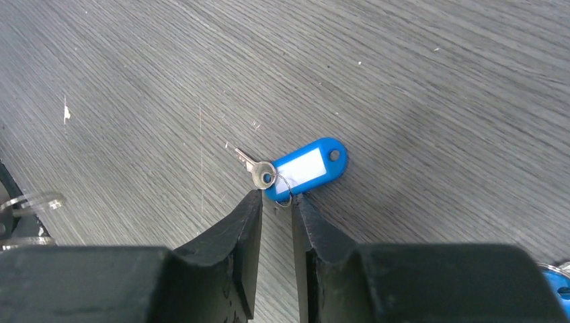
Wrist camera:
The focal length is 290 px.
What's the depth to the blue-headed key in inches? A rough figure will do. 6 inches
